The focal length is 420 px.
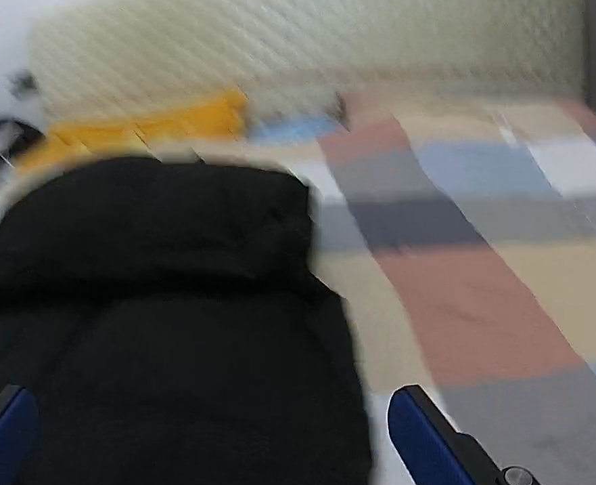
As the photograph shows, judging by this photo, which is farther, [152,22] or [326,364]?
[152,22]

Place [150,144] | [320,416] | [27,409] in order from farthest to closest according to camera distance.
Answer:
[150,144] > [320,416] > [27,409]

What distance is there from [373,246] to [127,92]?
36.64 inches

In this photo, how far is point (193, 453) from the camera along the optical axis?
0.247m

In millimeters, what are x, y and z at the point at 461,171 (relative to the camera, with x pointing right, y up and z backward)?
(313, 134, -739)

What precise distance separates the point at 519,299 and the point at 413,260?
150 millimetres

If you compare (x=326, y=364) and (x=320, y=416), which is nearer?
(x=320, y=416)

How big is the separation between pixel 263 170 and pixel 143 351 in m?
0.245

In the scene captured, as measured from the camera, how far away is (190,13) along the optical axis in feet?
3.321

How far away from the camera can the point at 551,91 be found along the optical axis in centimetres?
100.0

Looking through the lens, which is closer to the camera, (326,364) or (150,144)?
(326,364)

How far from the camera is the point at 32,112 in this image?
4.222 ft

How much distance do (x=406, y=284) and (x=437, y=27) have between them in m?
0.832

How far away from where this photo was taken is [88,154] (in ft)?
2.946

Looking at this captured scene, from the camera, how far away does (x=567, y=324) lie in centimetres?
40.5

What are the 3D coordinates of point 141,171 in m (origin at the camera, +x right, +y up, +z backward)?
(-0.177, 0.084, -0.450)

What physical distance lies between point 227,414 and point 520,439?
9.80 inches

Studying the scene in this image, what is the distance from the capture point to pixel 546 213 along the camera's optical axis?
0.622 meters

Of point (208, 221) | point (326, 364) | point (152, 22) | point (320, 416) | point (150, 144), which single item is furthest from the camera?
point (152, 22)

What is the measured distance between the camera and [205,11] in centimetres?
100.8

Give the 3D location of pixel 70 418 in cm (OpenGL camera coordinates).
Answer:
(-16.7, -13.4, -26.0)

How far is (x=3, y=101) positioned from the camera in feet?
4.129

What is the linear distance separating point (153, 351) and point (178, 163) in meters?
0.233
